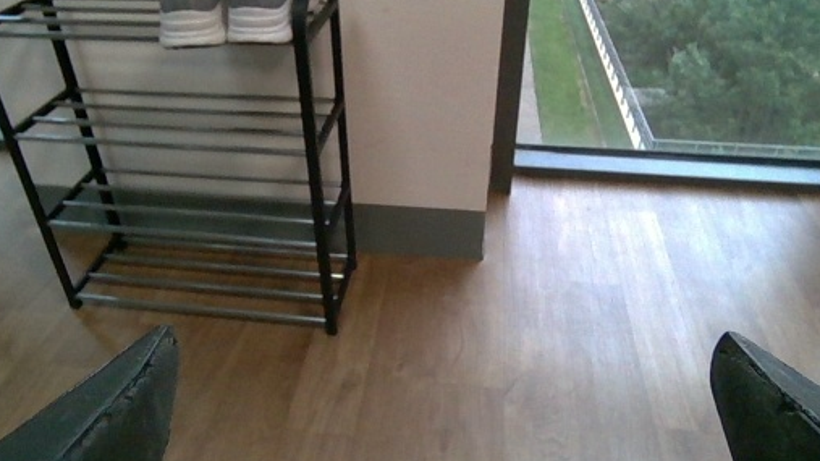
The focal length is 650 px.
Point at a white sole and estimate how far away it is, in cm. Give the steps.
Location: (186, 26)
Opposite edges: (160, 33), (221, 24)
Apparent size = √((221 − 160)² + (33 − 24)²) = 62 px
True size ≈ 7.6 cm
Depth = focal length × true size ÷ apparent size = 650 × 7.6 ÷ 62 = 79.7 cm
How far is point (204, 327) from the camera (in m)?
1.11
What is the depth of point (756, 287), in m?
1.17
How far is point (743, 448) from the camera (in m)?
0.09
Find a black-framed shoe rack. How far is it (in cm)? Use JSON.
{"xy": [143, 264], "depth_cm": 126.5}
